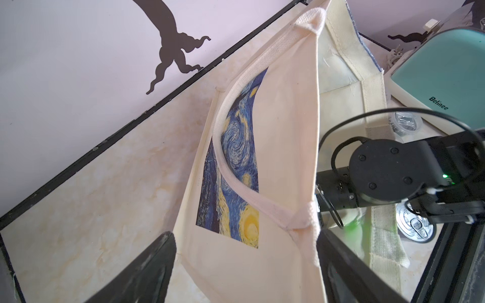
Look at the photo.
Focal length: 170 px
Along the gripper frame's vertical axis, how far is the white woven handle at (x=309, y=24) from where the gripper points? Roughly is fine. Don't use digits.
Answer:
Up one hundred twelve millimetres
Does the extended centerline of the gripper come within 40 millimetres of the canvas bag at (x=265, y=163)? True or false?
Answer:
True
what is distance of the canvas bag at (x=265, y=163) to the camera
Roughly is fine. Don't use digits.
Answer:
One hundred seventy-nine millimetres
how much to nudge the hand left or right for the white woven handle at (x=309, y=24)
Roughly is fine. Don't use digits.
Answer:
Right sixty-three millimetres
